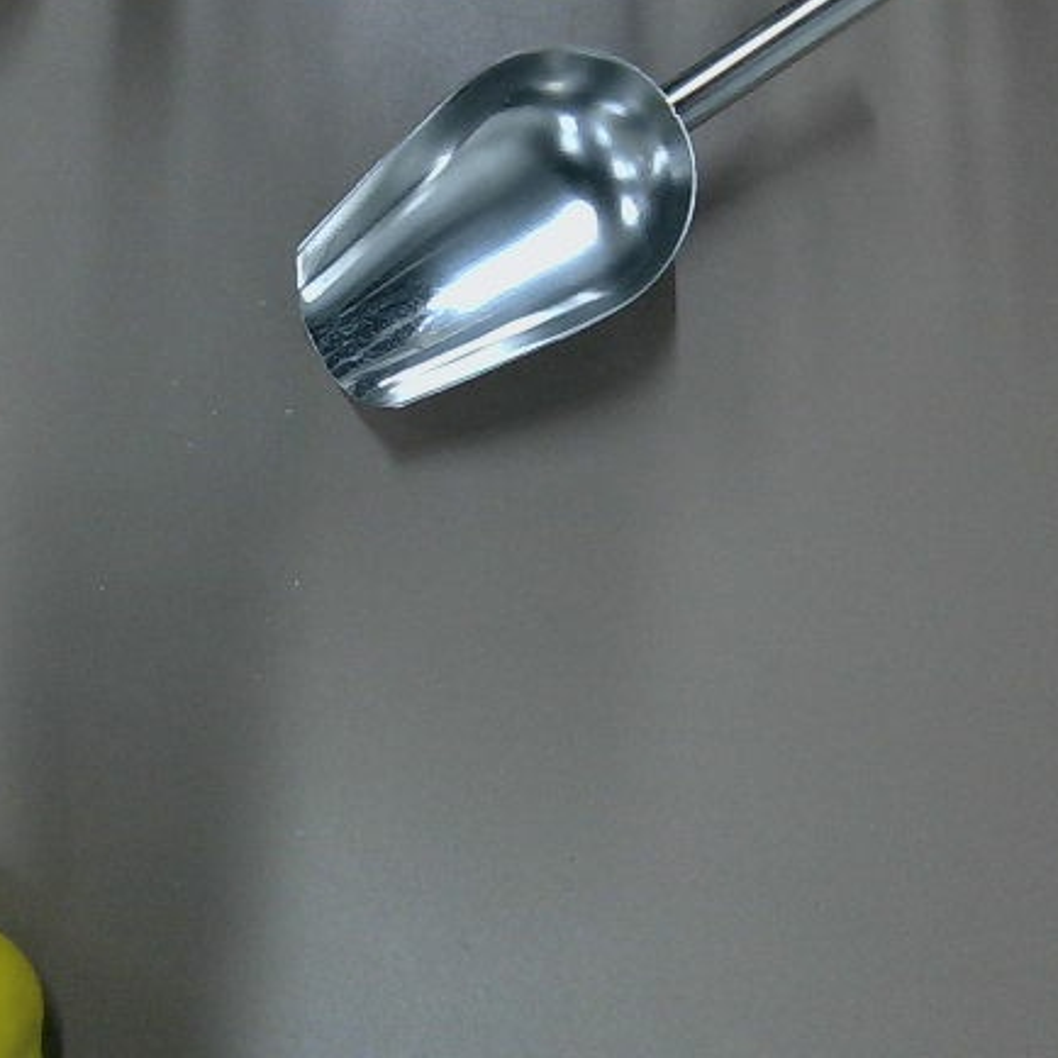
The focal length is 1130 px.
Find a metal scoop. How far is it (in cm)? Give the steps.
Position in the image: (532, 205)
Edges: (305, 324), (813, 47)
Apparent size = sqrt((813 - 305)**2 + (324 - 47)**2) = 579 px
True size ~ 19.8 cm
Distance = focal length * true size / apparent size = 1130 * 19.8 / 579 = 38.6 cm
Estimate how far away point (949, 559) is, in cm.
40.2
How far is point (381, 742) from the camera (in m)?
0.397
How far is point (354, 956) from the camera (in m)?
0.388
